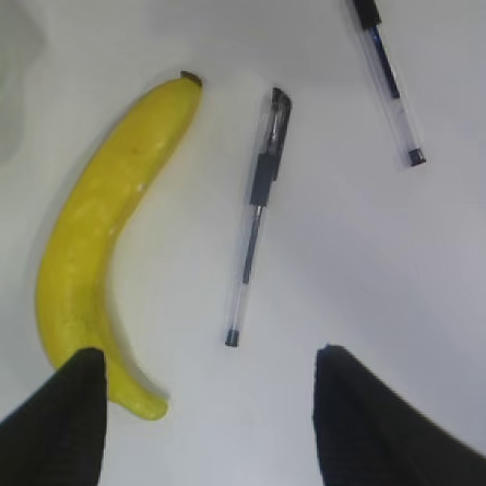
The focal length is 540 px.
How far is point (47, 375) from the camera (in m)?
0.331
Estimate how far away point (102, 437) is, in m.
0.114
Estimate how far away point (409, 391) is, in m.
0.306
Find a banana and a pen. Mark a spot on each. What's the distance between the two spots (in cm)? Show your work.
Banana: pixel (113, 185), depth: about 29.3 cm
Pen: pixel (280, 111), depth: about 31.1 cm
Offset across the image: about 10.4 cm
Depth offset = 31.1 - 29.3 = 1.8 cm
Straight-line distance = sqrt(offset across the image^2 + depth offset^2) = sqrt(10.4^2 + 1.8^2) = 10.6 cm
